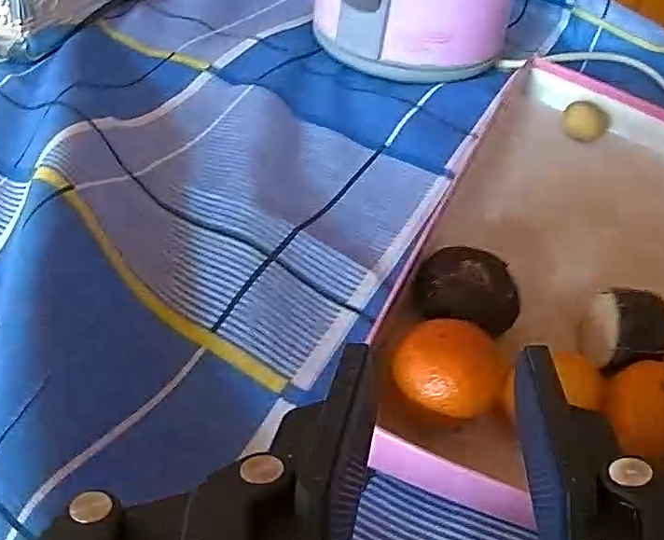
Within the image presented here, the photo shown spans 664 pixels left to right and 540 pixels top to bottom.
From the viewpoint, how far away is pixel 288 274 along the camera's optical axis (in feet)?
0.782

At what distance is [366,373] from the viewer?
11.2cm

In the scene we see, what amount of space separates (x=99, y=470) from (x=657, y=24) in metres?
0.548

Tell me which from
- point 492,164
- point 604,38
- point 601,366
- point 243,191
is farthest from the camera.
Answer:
point 604,38

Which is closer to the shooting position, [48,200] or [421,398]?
[421,398]

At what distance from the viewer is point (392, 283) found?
24.5 centimetres

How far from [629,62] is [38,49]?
476mm

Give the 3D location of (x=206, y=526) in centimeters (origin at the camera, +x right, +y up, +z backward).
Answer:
(-1.8, -3.5, -7.2)

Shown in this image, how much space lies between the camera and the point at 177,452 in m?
0.182

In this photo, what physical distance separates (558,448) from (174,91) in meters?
0.313

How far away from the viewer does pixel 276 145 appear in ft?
0.976

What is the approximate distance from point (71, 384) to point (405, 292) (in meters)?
0.126

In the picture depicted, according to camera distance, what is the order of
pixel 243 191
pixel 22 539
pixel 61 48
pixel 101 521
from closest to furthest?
1. pixel 101 521
2. pixel 22 539
3. pixel 243 191
4. pixel 61 48

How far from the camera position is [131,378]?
0.194 m

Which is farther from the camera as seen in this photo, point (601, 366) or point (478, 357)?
point (601, 366)

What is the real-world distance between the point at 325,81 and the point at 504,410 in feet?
0.791

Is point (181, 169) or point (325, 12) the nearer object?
point (181, 169)

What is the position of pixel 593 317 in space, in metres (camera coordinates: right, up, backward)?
(0.105, -0.021, -0.215)

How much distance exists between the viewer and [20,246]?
0.206 metres

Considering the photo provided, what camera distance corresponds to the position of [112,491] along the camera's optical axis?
15.6 centimetres

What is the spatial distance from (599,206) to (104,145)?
0.879 ft

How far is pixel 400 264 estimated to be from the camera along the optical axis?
0.834 ft

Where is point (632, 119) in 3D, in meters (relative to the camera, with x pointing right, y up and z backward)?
(0.202, 0.100, -0.340)
